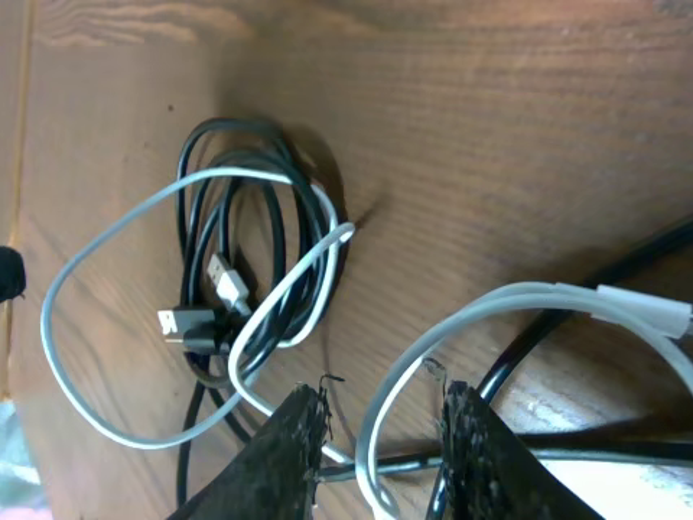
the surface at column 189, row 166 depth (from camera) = 0.252 meters
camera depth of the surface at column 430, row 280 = 0.136 meters
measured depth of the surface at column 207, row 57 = 0.239 meters
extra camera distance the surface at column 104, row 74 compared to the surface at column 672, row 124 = 0.270 meters
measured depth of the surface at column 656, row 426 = 0.093 meters
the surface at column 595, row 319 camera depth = 0.102 meters
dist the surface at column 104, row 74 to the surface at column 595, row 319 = 0.384 meters
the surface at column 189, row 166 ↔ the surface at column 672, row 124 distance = 0.221 meters
